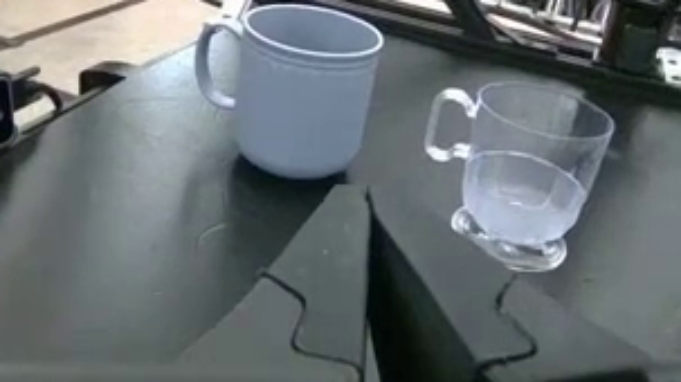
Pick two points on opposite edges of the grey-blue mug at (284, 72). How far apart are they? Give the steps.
True size ≈ 10.9 cm
Edges: (263, 170), (299, 6)
Apparent size = sqrt((299 - 263)^2 + (170 - 6)^2) = 168 px
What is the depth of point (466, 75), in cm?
67.2
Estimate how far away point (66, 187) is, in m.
0.42
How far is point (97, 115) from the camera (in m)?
0.51
